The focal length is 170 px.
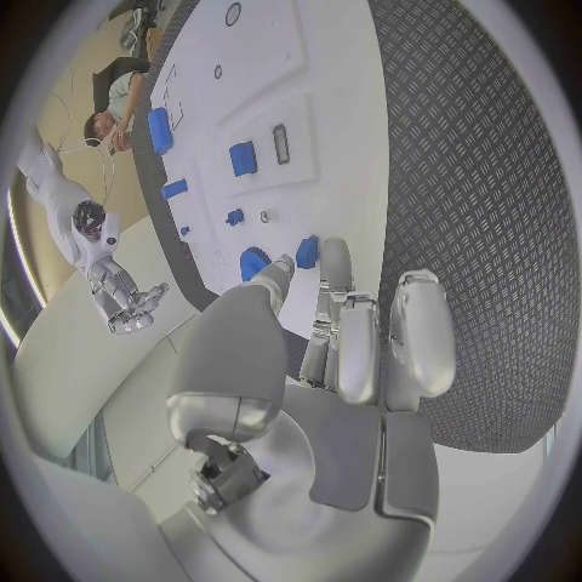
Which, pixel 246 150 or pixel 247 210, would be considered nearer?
pixel 246 150

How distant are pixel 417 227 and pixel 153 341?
4.614 ft

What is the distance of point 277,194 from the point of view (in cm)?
13.5

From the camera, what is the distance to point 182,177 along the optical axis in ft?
0.625

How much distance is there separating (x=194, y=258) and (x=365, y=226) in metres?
0.345

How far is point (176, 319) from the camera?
107.6cm

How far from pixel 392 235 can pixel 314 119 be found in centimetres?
8.6

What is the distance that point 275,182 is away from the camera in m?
0.123

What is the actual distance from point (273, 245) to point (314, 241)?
0.053m

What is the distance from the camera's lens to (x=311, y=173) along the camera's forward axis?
105 millimetres

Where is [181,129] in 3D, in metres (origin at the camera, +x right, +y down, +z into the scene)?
(-0.161, -0.187, 0.159)

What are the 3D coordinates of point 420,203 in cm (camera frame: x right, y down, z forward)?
(8.4, -4.7, 8.4)

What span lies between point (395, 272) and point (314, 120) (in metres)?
0.108

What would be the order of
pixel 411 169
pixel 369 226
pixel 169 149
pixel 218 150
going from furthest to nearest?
1. pixel 169 149
2. pixel 218 150
3. pixel 369 226
4. pixel 411 169

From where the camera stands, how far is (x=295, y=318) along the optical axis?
20.4cm

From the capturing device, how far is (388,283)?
4.84 inches

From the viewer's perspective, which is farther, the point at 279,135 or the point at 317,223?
the point at 317,223

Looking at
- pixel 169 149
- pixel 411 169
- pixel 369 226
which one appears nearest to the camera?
pixel 411 169

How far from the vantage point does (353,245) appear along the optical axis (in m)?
0.121

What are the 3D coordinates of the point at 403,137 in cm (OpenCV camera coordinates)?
(6.7, -7.6, 7.1)

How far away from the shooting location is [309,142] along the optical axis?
9.5 cm

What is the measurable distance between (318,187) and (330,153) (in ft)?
0.075

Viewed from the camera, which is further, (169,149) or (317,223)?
(169,149)
